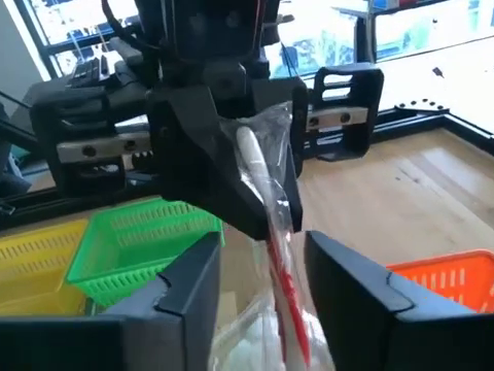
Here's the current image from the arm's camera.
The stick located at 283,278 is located 1.4 cm from the end effector's fingertips.
